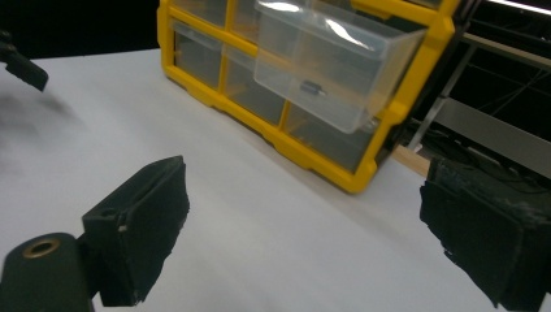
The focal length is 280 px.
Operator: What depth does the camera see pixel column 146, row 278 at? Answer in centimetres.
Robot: 6.9 centimetres.
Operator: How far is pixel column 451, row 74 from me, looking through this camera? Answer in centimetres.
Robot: Around 139.2 centimetres.
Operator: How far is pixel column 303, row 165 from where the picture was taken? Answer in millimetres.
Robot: I'd say 376 millimetres.
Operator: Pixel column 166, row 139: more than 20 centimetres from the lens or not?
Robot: yep
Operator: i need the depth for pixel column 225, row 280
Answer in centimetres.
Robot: About 23.8 centimetres from the camera.
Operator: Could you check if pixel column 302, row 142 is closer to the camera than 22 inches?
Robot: yep
